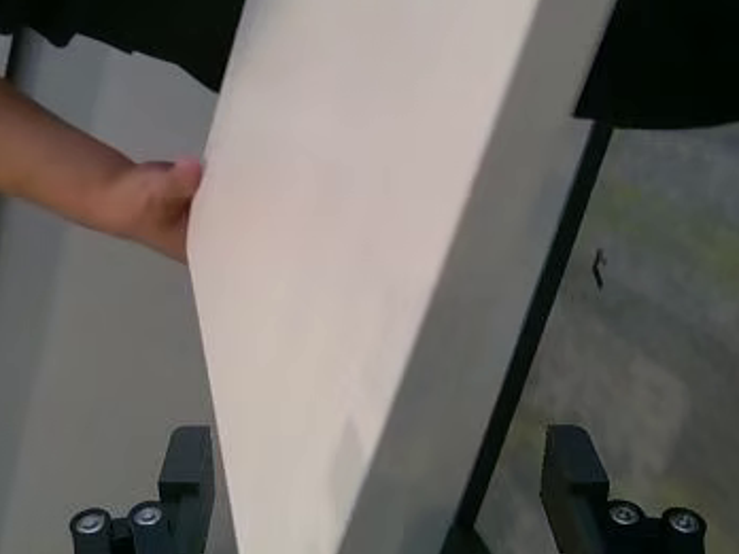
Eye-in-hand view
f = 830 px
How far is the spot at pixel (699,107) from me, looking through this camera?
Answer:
80.5 centimeters
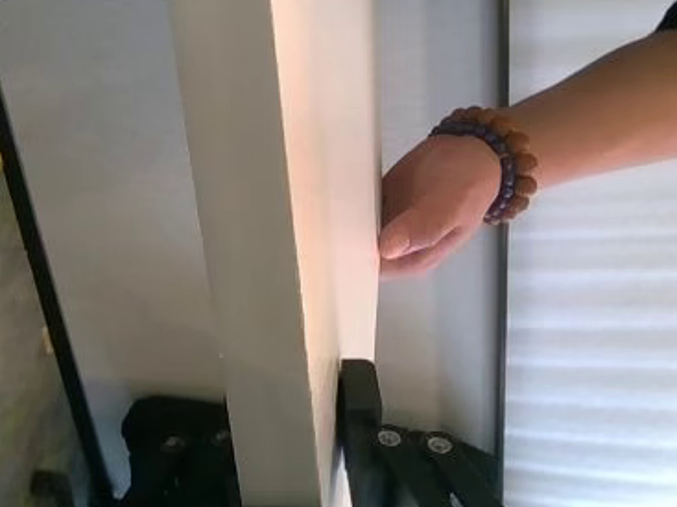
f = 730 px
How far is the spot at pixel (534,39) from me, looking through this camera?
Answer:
124.7 centimeters
